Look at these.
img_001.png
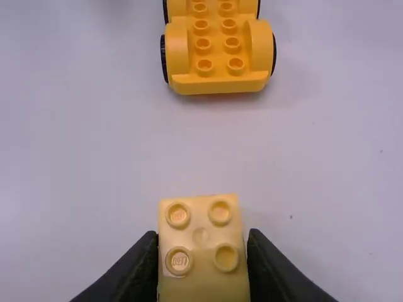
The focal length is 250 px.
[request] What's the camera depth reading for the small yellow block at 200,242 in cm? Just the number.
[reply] 8.9
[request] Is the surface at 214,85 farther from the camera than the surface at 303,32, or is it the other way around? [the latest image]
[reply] surface at 303,32
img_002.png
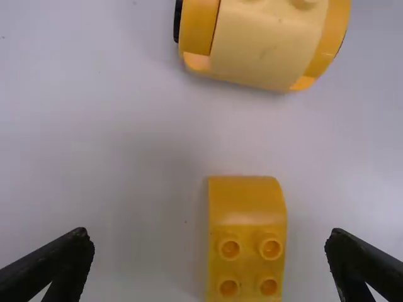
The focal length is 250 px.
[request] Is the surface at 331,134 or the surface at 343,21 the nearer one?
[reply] surface at 343,21
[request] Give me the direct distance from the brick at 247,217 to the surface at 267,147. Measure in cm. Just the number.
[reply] 3.6
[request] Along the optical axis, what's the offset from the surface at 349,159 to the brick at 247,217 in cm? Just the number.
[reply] -2.3
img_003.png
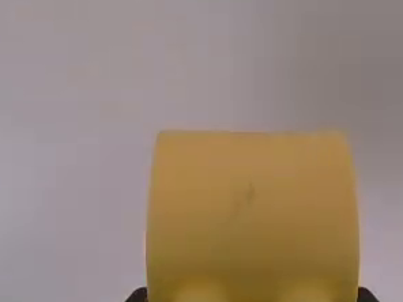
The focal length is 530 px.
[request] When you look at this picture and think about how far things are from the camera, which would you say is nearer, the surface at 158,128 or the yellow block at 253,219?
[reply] yellow block at 253,219
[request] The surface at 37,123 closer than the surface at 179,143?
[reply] No.
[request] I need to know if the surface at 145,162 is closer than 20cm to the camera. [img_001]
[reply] Yes.
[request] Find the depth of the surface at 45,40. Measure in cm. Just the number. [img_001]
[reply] 17.0
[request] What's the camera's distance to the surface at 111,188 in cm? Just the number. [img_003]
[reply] 18.9
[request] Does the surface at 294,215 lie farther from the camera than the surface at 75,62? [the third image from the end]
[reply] No.
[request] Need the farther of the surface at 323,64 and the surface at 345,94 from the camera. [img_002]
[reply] surface at 345,94
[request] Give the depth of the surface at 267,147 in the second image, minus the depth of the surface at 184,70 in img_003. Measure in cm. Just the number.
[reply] -5.8
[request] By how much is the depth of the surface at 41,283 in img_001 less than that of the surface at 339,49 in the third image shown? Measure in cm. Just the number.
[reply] 6.1
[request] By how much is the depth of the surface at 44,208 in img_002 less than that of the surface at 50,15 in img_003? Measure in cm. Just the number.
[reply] 6.8
